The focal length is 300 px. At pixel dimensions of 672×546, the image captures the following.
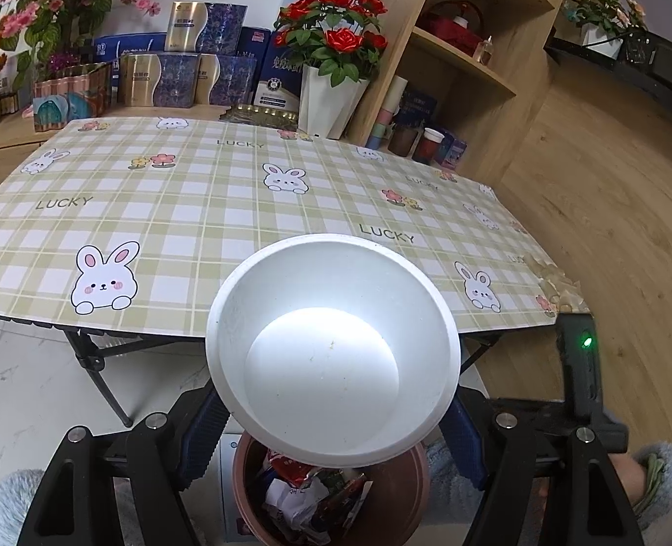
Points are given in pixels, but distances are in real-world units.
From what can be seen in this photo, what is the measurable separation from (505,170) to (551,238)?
30.4 cm

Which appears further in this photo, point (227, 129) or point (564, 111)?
point (564, 111)

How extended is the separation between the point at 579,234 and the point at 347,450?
905mm

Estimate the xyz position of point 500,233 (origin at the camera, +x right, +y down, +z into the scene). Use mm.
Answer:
(385, -93, 631)

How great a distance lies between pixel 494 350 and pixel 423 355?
99.4cm

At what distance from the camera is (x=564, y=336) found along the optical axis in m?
0.168

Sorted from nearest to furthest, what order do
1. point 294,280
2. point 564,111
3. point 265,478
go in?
1. point 294,280
2. point 265,478
3. point 564,111

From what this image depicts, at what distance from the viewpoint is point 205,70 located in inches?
26.37

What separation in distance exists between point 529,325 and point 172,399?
29.77 inches

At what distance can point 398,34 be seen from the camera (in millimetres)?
562

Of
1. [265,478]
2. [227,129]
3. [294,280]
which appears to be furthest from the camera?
[227,129]

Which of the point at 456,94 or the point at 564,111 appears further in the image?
the point at 456,94

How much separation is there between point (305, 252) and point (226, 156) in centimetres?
44.4

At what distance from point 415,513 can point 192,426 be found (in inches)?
15.06

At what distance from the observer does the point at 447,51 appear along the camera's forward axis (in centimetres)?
60.9

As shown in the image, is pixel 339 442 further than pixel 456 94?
No

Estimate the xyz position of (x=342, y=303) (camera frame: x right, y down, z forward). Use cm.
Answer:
(0.3, 1.2, 12.1)

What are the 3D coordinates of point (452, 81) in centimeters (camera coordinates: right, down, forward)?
(45.8, -75.0, 94.5)

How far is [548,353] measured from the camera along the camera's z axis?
72.5cm

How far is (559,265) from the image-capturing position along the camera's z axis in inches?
27.88

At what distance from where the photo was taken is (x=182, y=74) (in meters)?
0.620

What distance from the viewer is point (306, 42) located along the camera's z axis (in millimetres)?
541

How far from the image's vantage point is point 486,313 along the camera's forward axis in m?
0.383
